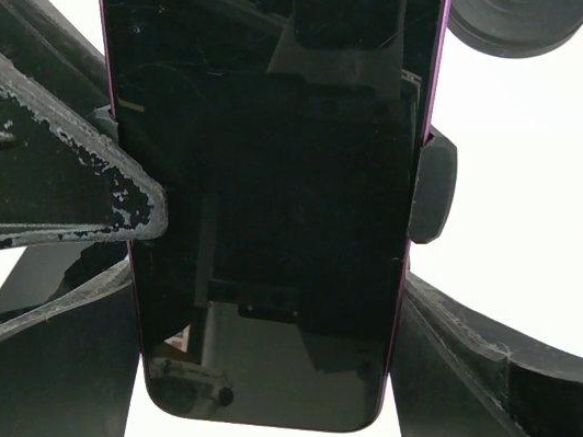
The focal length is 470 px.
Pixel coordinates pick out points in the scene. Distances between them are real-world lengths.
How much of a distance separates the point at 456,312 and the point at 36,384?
0.276 feet

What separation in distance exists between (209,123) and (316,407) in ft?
0.28

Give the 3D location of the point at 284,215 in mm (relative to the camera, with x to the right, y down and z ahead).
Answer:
(-2, -1, 109)

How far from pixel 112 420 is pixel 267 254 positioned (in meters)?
0.06

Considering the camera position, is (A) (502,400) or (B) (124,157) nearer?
(A) (502,400)

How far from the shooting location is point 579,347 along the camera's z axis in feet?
1.00

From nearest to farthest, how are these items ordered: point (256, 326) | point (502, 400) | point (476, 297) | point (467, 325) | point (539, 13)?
point (502, 400), point (467, 325), point (256, 326), point (476, 297), point (539, 13)

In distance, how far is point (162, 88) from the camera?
3.86 inches

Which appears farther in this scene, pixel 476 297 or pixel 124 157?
pixel 476 297

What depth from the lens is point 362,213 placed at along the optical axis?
107 millimetres

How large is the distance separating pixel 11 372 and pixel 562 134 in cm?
36.4

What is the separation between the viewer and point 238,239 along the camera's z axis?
112mm

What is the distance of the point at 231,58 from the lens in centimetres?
9.5

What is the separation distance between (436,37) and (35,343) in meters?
0.09

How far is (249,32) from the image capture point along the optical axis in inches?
3.64

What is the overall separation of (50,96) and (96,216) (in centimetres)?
2.6

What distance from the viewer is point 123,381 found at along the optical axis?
11.9 centimetres

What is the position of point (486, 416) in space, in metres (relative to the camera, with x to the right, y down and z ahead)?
(0.032, 0.033, 0.079)

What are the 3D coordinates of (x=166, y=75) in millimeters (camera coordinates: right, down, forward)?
(-26, -30, 97)

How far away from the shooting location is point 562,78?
0.35 metres

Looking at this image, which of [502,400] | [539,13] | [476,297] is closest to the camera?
[502,400]

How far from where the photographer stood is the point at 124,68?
0.10 m

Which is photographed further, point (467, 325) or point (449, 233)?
point (449, 233)
